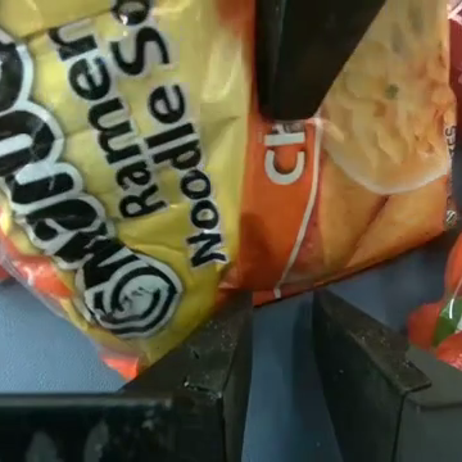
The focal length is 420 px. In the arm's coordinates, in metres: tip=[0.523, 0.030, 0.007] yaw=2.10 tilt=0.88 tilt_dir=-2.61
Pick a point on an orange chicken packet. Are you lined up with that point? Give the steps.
Orange chicken packet: at (214, 153)
Spot straight below the gripper: (283, 307)
Offset right in the image ~ -0.016 m
Offset up in the image ~ 0.013 m
Image right, in the arm's axes = (cos(yaw), sin(yaw)) = (cos(2.10), sin(2.10)) = (-0.505, 0.863)
Image up, in the arm's axes = (-sin(yaw), cos(yaw)) = (-0.863, -0.505)
Move = offset right * image right + offset up * image up = -0.016 * (-0.505, 0.863) + 0.013 * (-0.863, -0.505) = (-0.003, -0.020) m
New position = tip + move = (0.523, 0.030) + (-0.003, -0.020) = (0.520, 0.010) m
Distance to move = sqrt((-0.003)**2 + (-0.020)**2) = 0.02022 m
Lined up (within 0.02 m)? 0.02022 >= 0.02, so no
